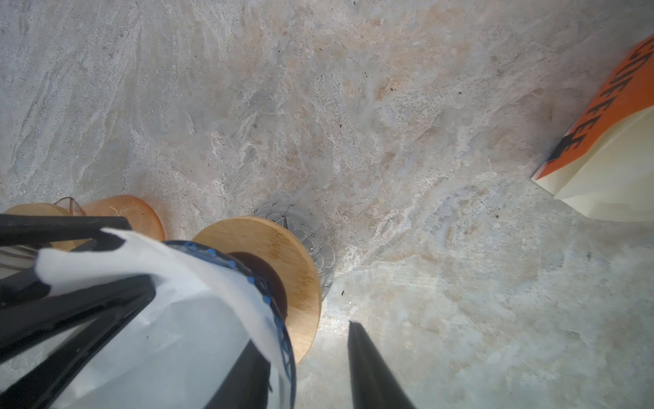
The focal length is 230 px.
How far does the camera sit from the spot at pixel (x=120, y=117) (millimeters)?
about 285 millimeters
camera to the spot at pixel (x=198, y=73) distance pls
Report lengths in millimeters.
about 262 millimeters
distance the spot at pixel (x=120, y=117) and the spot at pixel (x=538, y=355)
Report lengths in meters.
about 0.509 meters
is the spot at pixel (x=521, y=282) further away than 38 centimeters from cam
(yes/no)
no
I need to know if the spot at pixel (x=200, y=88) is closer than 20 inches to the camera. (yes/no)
yes
